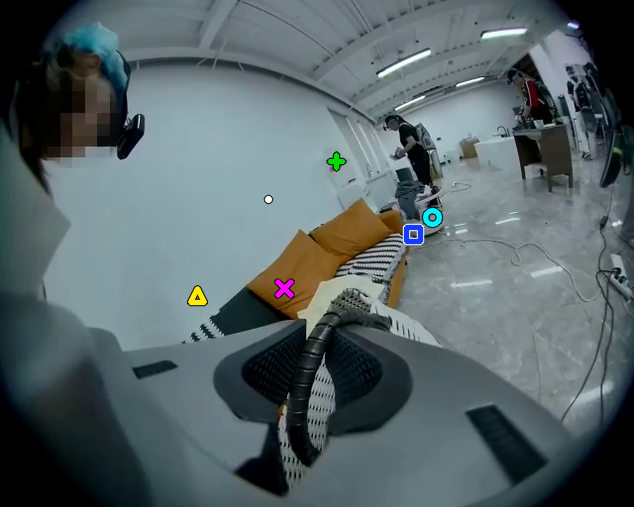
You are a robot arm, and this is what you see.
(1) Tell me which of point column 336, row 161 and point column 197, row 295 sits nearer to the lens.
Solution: point column 197, row 295
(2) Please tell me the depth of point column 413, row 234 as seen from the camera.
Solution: 1.5 meters
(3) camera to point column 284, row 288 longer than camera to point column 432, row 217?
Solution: no
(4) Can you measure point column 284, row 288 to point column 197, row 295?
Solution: 0.5 meters
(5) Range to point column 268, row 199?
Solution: 1.0 meters
